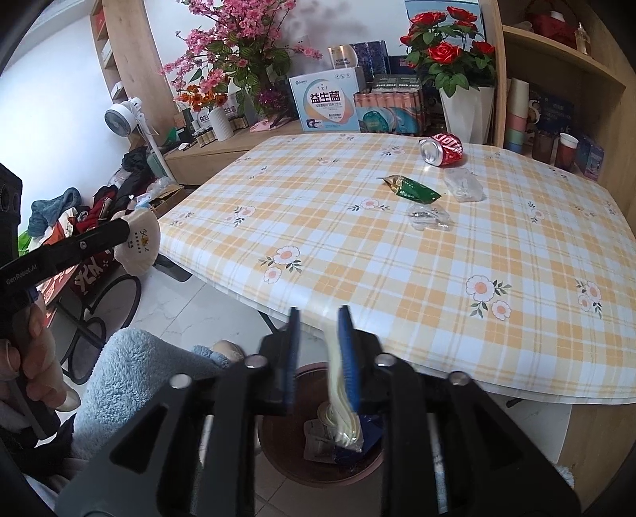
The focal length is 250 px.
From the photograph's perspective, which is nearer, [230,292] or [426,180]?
[230,292]

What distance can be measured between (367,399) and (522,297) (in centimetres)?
27.9

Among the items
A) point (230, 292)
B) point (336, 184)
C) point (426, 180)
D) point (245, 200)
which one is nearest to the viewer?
point (230, 292)

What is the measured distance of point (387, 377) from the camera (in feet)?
0.228

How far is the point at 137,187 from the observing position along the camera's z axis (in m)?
1.400

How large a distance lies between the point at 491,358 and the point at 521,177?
0.428m

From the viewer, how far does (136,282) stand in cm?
118.9

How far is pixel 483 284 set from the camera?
0.811 feet

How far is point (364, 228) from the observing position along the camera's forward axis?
0.363 m

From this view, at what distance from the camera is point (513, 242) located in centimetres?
27.5

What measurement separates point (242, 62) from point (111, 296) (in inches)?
61.89

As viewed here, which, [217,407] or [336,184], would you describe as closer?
[217,407]

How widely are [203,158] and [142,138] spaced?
0.933 meters

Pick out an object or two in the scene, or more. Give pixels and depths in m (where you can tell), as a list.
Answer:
- bin [278,449]: 0.375 m
- pale wrapper [339,398]

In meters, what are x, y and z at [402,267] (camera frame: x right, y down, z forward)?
(0.105, 0.016, 0.296)

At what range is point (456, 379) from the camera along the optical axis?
63 mm

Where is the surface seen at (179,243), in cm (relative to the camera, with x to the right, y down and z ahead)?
(-29.7, -2.3, 46.1)

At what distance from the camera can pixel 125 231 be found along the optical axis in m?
0.138
